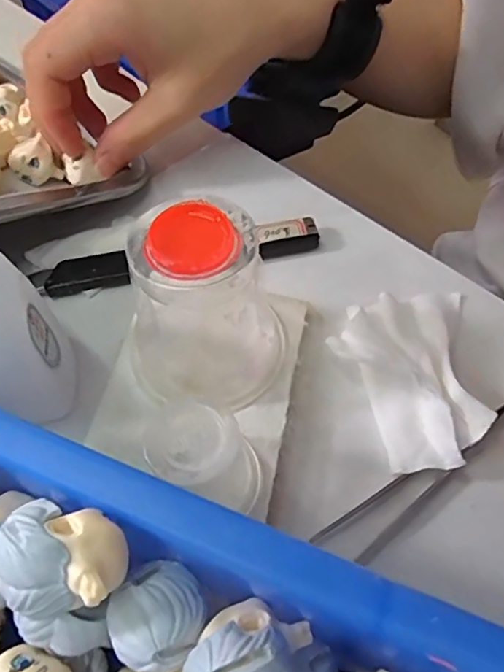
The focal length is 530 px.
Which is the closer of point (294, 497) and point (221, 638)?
point (221, 638)

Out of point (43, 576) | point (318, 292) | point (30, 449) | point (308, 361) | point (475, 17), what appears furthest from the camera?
point (475, 17)

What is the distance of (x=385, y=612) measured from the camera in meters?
0.113

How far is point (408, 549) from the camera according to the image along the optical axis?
176mm

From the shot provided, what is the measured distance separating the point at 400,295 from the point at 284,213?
0.242ft

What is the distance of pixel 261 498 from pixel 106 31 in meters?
0.191

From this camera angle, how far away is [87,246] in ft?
0.800

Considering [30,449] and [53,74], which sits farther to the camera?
[53,74]

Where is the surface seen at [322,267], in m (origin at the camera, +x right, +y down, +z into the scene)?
(0.032, -0.031, 0.244)

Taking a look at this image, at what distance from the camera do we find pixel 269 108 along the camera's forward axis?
0.974 feet

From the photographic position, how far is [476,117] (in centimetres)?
31.8

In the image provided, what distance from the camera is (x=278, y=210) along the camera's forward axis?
0.269m

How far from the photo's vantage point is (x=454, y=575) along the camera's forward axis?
171mm

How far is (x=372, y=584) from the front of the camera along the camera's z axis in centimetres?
11.6

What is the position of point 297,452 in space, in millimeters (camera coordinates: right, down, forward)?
(16, 42, 195)

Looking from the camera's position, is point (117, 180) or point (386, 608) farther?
point (117, 180)

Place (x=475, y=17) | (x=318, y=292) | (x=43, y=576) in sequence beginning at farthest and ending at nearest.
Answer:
(x=475, y=17) → (x=318, y=292) → (x=43, y=576)

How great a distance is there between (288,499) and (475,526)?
63 millimetres

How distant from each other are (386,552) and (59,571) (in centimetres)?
10.8

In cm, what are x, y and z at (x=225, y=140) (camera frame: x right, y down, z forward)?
(-1.5, -10.9, 29.9)

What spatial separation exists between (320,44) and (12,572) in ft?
0.854

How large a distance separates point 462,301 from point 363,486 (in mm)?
96

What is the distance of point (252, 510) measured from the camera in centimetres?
17.4
